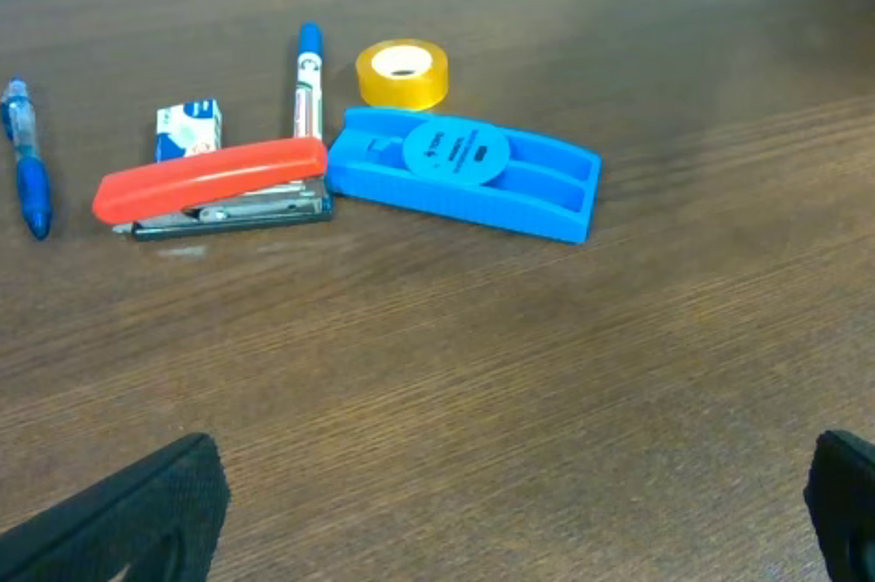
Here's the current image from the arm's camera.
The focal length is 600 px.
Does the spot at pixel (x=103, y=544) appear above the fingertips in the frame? No.
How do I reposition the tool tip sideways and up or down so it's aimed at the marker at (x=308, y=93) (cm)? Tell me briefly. 12.6 cm to the left and 0.2 cm up, then it's aligned.
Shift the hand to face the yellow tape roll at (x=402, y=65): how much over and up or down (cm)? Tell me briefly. Slide 7.4 cm to the left and 1.3 cm up.
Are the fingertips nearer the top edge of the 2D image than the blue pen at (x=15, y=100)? No.
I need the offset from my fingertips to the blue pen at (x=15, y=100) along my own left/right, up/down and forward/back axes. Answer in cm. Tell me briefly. Approximately 28.5 cm to the left, 0.2 cm up and 26.4 cm forward.
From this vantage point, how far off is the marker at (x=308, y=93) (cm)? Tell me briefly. Roughly 34.7 cm from the viewpoint.
